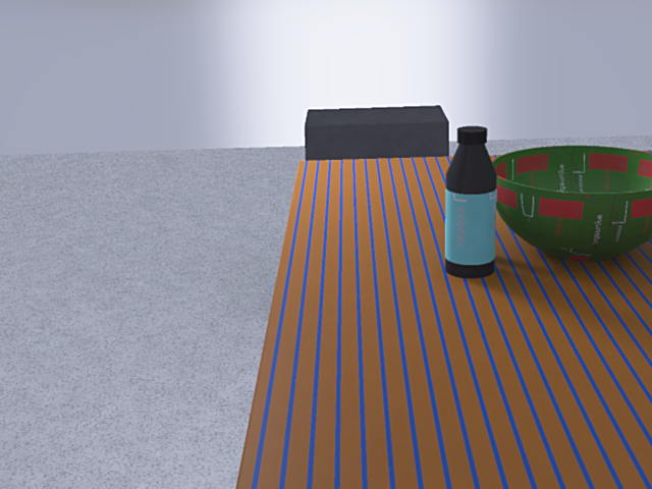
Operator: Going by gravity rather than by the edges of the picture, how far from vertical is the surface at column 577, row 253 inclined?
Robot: ~52°
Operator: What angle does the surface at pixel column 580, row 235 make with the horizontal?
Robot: ~62°
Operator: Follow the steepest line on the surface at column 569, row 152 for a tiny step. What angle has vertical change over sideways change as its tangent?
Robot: ~89°
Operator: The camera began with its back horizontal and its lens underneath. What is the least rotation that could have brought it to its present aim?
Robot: ~71°
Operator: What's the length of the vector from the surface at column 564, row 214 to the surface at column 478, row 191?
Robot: ~0.088m
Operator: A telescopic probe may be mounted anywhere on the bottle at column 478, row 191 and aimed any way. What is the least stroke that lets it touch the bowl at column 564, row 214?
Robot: ~0.014m
